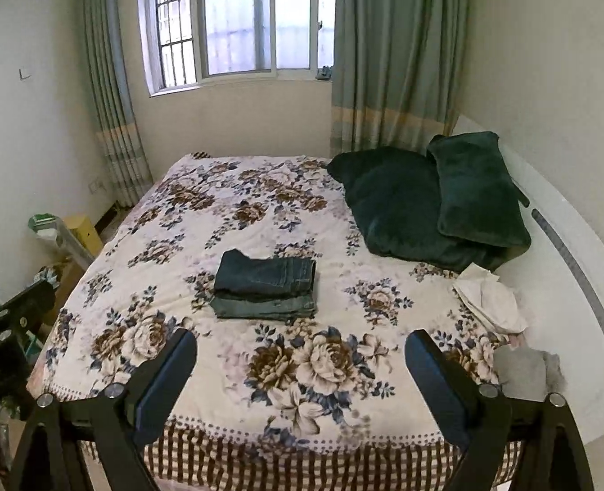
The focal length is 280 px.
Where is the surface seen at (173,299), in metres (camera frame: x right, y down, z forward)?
(-0.475, 0.195, 0.929)

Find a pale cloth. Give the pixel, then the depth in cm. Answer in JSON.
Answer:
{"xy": [493, 303], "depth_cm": 86.5}

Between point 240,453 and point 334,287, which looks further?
point 334,287

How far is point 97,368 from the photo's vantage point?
0.682 meters

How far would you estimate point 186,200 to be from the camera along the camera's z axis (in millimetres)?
1442

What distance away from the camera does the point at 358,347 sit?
813 mm

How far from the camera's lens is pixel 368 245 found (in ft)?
3.751

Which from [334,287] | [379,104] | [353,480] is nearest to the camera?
[353,480]

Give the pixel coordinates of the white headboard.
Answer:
(572, 274)

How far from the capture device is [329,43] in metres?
1.605

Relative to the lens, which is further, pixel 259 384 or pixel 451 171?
pixel 451 171

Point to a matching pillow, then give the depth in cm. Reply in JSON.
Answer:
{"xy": [478, 190], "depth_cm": 95.7}

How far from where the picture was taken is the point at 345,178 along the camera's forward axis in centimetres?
148.6

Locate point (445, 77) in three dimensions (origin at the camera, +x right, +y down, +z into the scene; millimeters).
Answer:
(956, -1134, 1423)

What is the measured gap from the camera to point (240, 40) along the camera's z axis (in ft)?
5.347

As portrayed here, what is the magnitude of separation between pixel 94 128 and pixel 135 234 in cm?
146.6

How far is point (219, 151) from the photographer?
2.043 m

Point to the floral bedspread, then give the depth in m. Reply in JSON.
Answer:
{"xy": [302, 364], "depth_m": 0.771}

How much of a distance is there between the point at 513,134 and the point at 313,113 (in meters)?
1.325

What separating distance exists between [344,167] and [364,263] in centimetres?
66.9

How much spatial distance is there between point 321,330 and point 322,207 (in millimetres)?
689
